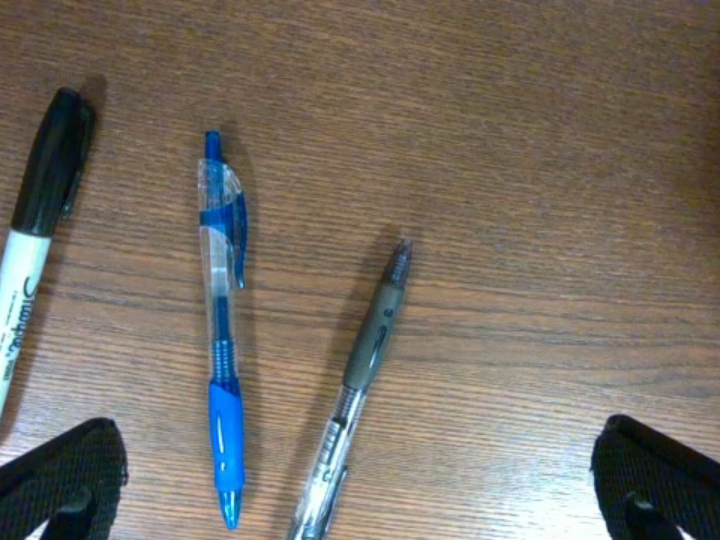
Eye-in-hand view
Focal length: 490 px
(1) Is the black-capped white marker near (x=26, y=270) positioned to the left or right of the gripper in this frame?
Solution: left
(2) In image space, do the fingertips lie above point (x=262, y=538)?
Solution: Yes
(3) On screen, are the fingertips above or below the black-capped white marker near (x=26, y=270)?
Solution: Below
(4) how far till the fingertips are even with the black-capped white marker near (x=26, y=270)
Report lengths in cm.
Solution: 7.5
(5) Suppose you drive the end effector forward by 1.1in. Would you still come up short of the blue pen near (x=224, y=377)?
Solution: Yes
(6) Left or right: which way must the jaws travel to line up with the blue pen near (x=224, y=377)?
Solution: left
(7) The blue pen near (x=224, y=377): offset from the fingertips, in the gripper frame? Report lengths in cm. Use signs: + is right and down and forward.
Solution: (-5.0, 3.7, 6.7)
